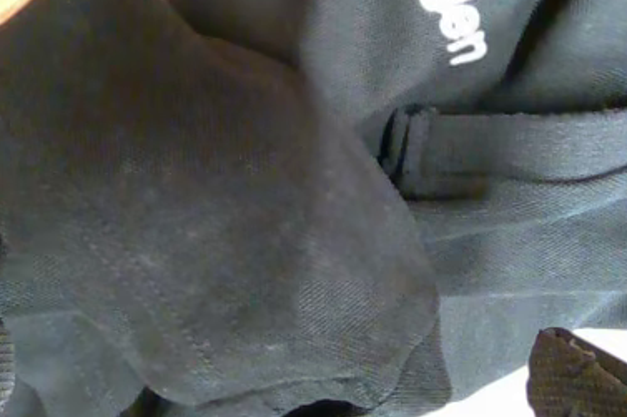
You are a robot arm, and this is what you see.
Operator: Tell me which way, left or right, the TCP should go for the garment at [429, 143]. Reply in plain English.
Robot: Right, no doubt.
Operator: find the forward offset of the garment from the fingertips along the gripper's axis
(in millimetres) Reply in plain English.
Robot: Estimated 57mm.
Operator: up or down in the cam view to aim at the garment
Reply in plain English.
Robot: Up in the wrist-cam view.
